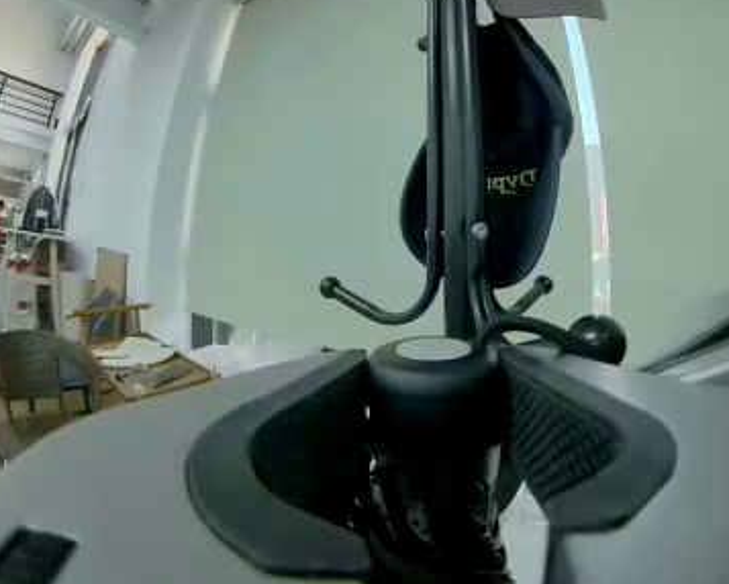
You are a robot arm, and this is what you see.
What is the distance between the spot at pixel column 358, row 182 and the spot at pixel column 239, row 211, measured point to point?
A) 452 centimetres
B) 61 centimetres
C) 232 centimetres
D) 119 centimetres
B
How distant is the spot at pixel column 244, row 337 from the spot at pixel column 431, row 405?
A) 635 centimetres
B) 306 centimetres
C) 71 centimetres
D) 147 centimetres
D
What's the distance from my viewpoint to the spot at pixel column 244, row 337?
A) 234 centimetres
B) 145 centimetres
B
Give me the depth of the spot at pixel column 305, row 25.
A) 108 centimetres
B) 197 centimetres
A
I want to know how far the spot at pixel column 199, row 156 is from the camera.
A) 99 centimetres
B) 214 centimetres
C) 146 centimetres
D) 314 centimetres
C
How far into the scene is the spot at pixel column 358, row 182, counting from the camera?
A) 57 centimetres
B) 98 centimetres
B
